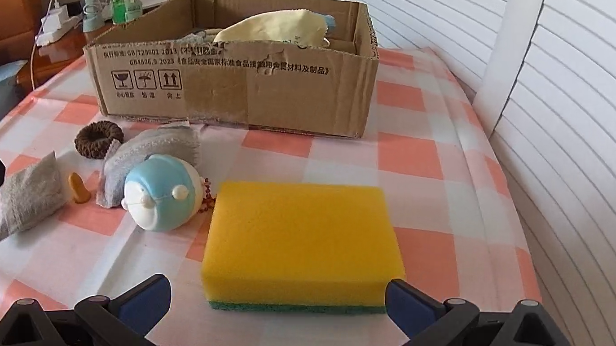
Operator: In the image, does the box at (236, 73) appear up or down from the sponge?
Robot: Up.
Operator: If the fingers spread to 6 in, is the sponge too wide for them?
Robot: Nope.
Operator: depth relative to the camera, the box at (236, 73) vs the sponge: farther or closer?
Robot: Farther.
